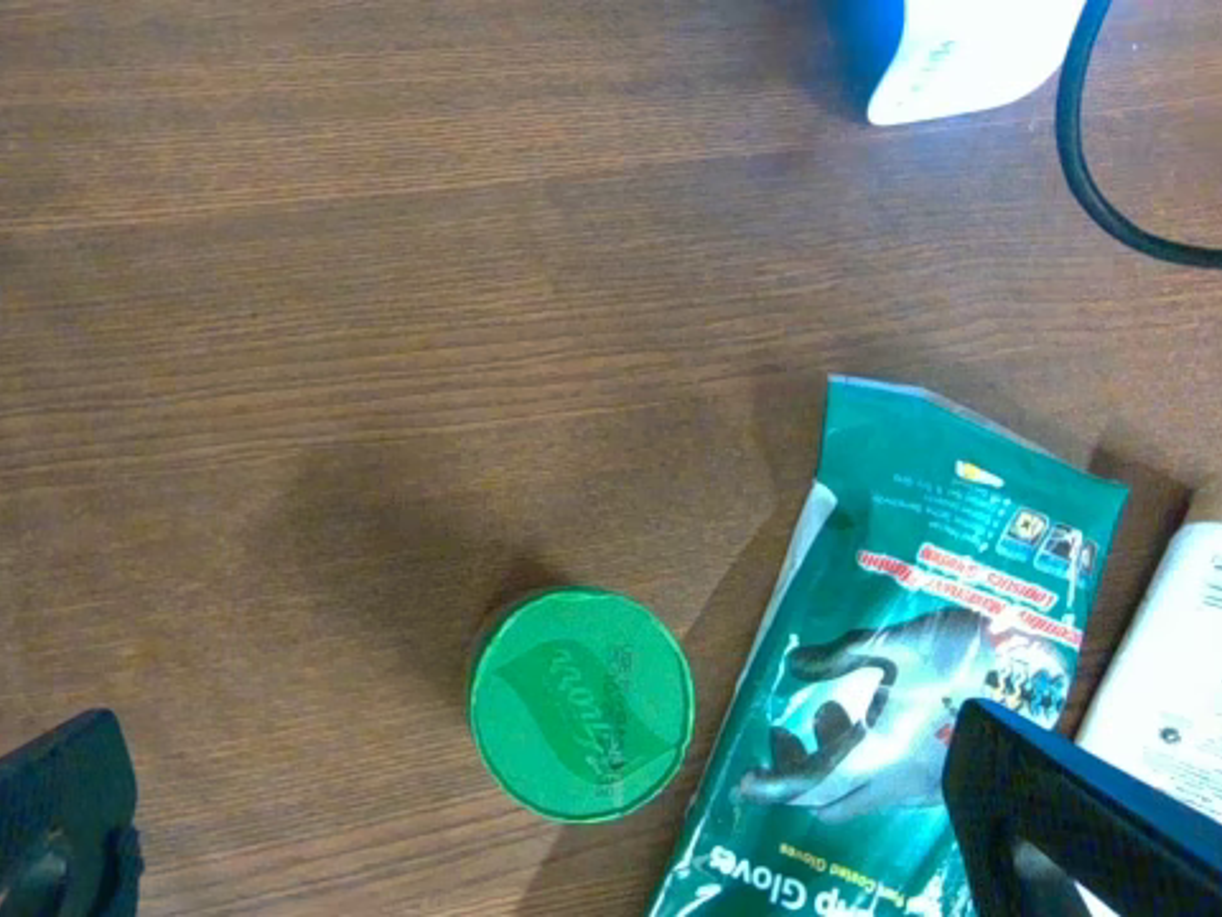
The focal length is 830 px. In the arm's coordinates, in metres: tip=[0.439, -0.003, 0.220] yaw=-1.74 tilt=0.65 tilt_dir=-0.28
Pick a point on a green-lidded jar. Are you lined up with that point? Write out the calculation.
Green-lidded jar: at (579, 678)
Going straight down, the gripper lands at: (497, 672)
Error right in the picture ≈ 0.024 m
Error up in the picture ≈ -0.002 m
Picture right, in the arm's axes = (cos(yaw), sin(yaw)) = (cos(-1.74), sin(-1.74)) = (-0.168, -0.986)
Picture up, in the arm's axes = (-sin(yaw), cos(yaw)) = (0.986, -0.168)
Move = error right * picture right + error up * picture up = 0.024 * (-0.168, -0.986) + (-0.002) * (0.986, -0.168) = (-0.006, -0.023) m
New position = tip + move = (0.439, -0.003) + (-0.006, -0.023) = (0.433, -0.026) m
Distance to move = sqrt((-0.006)^2 + (-0.023)^2) = 0.024 m
Lined up (within 0.02 m)? 0.024 >= 0.02, so no
